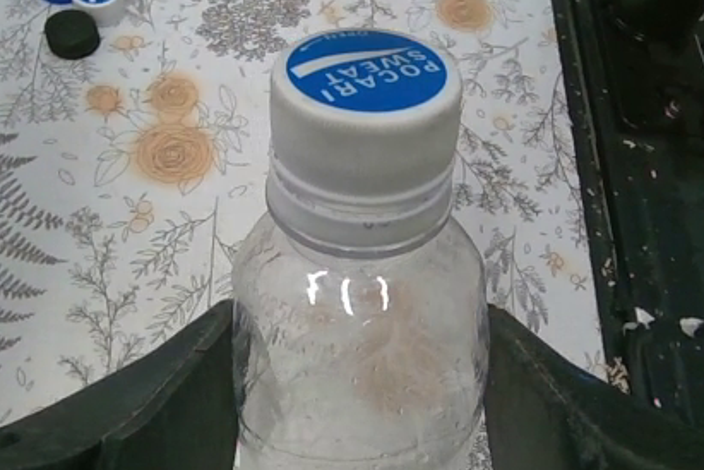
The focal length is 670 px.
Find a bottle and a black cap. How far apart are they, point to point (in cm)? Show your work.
Bottle: at (358, 292), depth ≈ 11.2 cm
Black cap: at (72, 36), depth ≈ 39.0 cm
Difference across the image ≈ 21.4 cm
Depth difference = 39.0 - 11.2 = 27.8 cm
Distance = √(difference across the image² + depth difference²) = √(21.4² + 27.8²) = 35.1 cm
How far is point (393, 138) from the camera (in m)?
0.094
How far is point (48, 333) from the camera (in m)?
0.314
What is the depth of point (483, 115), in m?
0.414
